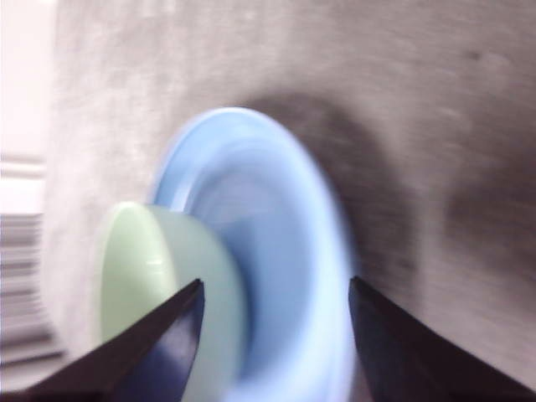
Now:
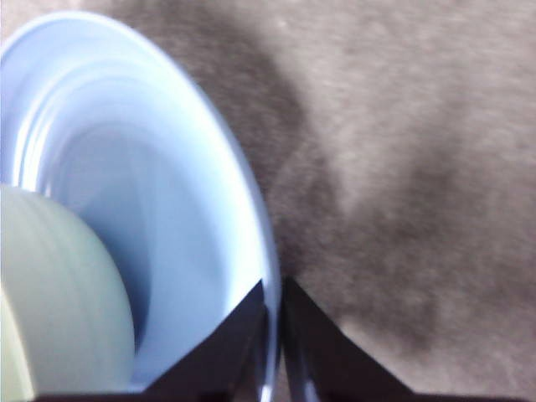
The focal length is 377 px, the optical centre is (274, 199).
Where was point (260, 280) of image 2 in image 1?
moved
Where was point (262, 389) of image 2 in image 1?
moved
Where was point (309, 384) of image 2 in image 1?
on the gripper
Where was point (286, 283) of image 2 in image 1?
on the gripper
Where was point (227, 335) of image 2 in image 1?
on the gripper
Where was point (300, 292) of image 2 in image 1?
on the gripper
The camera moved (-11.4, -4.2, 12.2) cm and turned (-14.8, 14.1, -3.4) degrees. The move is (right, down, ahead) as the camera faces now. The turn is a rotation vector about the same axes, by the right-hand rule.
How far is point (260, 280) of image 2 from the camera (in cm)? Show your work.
Same point in image 1: it moved, so can't triangulate
Estimated depth ~ 11.6 cm
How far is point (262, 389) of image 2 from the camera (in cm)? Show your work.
Same point in image 1: it moved, so can't triangulate
Estimated depth ~ 10.3 cm
